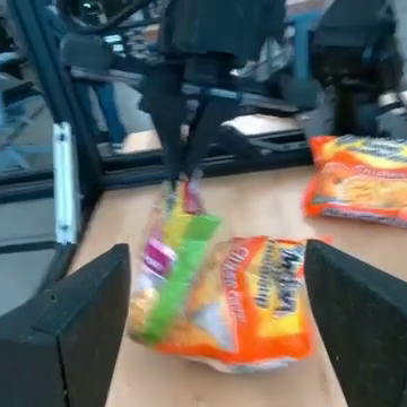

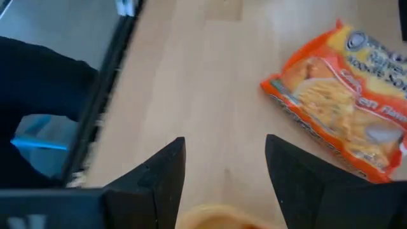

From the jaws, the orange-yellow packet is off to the right as seen in the photo.
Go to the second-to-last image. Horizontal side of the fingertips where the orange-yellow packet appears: right
